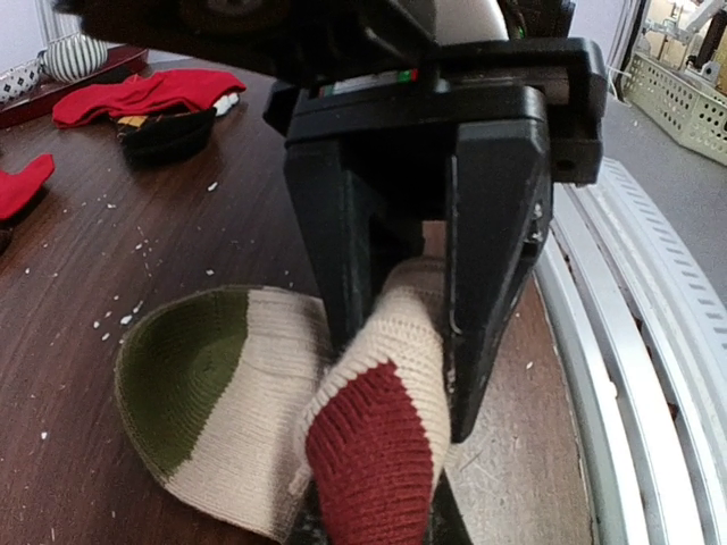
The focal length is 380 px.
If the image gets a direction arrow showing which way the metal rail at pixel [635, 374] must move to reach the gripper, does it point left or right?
Left
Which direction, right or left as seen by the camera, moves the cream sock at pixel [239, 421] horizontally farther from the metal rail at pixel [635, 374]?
Left
